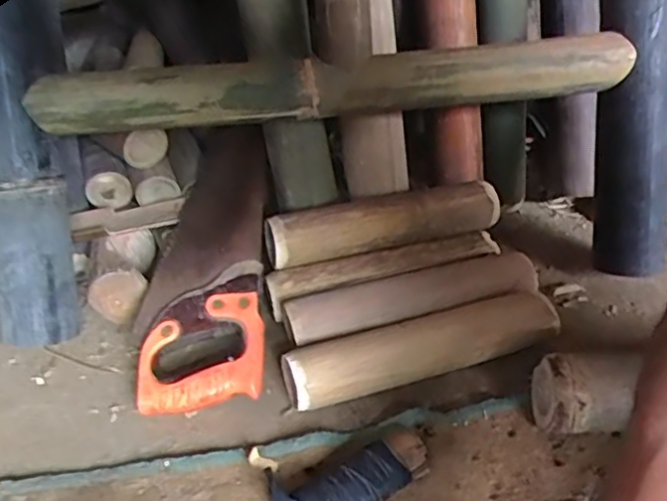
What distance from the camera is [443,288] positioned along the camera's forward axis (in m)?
0.618

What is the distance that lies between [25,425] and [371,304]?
0.338 metres

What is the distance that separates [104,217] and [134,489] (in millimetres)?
318

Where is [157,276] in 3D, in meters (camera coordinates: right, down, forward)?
(-0.177, 0.027, 0.622)

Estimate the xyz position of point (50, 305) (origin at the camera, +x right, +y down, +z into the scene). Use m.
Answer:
(-0.278, 0.054, 0.606)

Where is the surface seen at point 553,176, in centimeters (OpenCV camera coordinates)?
(29.3, -9.9, 82.3)

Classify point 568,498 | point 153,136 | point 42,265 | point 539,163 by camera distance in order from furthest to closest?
point 539,163
point 153,136
point 42,265
point 568,498

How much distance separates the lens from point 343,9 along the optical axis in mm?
597

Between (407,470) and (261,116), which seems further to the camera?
(261,116)

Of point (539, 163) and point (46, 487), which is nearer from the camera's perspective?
point (46, 487)

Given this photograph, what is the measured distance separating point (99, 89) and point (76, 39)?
621 mm

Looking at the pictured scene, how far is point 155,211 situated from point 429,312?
1.071 feet

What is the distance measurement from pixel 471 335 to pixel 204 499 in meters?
0.274

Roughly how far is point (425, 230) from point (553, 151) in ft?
0.882

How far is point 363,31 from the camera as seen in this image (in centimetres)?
60.1

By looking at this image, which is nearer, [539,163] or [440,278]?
[440,278]

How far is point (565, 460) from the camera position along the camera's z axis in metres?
0.508

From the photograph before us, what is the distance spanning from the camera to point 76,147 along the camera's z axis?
0.723 meters

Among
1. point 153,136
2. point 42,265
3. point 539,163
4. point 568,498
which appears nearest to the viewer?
point 568,498

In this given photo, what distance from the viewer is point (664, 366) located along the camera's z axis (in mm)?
313

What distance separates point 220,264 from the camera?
0.631 metres

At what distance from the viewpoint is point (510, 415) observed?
55.0 centimetres

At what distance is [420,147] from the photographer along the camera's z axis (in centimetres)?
100.4
